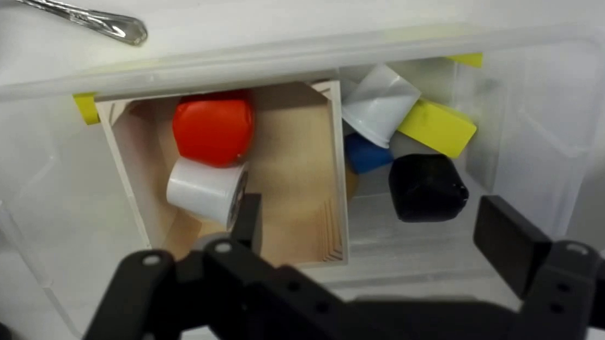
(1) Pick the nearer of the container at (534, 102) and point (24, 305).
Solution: the container at (534, 102)
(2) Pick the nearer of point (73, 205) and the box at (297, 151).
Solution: the box at (297, 151)
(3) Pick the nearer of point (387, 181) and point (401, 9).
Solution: point (401, 9)
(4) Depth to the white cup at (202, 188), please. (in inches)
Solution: 10.2 inches
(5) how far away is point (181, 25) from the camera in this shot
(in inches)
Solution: 11.0 inches
